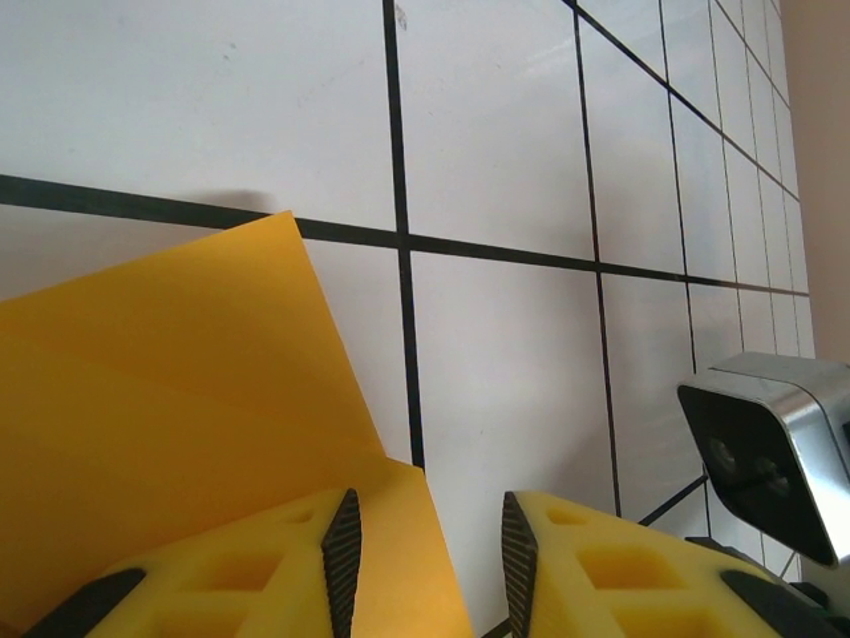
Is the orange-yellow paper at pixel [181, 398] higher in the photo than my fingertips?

Yes.

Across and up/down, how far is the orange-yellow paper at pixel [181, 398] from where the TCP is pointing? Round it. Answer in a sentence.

That's 4 centimetres left and 3 centimetres up.

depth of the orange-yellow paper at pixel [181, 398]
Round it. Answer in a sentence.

The camera is 8 centimetres from the orange-yellow paper at pixel [181, 398].

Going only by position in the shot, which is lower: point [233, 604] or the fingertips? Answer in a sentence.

In the shot, point [233, 604] appears lower than the fingertips.

